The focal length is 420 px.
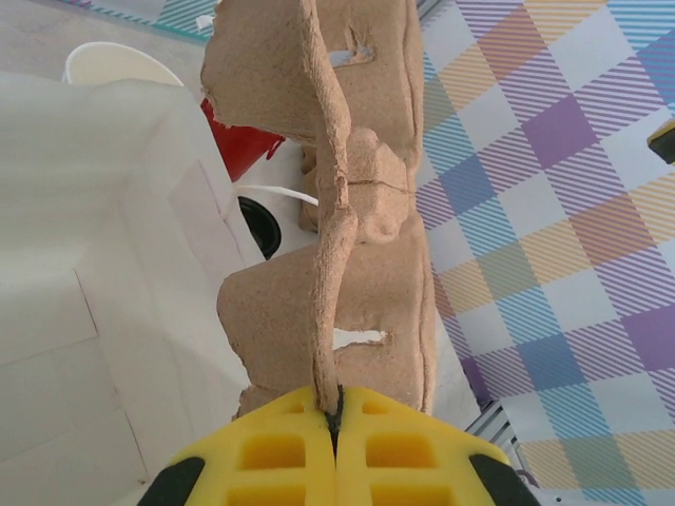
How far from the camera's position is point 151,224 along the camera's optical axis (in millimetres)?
266

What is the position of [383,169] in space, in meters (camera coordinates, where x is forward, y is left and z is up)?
(0.108, -0.014, 0.022)

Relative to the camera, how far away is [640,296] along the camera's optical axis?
2.038ft

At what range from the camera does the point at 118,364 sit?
38.6 centimetres

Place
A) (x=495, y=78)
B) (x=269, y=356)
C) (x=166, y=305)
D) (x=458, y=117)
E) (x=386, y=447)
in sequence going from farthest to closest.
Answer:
(x=458, y=117) > (x=495, y=78) > (x=166, y=305) > (x=269, y=356) > (x=386, y=447)

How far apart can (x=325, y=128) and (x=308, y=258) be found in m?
0.039

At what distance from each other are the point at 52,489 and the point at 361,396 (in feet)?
1.193

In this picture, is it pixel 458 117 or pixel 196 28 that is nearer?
pixel 196 28

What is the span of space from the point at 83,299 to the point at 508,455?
2.383ft

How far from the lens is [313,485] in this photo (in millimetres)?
55

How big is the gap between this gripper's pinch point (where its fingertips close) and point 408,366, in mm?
69

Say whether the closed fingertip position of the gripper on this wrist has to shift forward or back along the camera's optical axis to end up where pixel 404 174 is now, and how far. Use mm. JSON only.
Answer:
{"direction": "forward", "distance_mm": 30}

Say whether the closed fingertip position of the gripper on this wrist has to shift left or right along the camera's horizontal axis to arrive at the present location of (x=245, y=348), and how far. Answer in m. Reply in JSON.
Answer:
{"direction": "left", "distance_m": 0.028}

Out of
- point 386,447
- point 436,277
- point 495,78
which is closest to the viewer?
point 386,447

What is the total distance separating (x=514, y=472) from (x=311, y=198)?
20.99 inches

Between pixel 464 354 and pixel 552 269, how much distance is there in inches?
9.56

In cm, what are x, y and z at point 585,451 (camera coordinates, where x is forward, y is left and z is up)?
(69.9, -43.4, -33.7)

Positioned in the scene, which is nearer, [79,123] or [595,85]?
[79,123]

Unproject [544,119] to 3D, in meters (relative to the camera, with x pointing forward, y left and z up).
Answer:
(0.680, -0.353, 0.223)

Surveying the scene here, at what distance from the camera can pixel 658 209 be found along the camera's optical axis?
59.5cm

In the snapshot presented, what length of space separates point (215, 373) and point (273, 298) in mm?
168

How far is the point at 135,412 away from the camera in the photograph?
1.249 feet

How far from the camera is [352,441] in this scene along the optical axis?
6.6 cm

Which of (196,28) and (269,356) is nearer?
(269,356)

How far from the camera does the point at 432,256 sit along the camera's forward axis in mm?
849

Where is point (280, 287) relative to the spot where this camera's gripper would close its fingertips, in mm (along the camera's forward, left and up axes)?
(26, 16, 26)

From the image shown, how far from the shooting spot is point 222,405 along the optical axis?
0.271 m
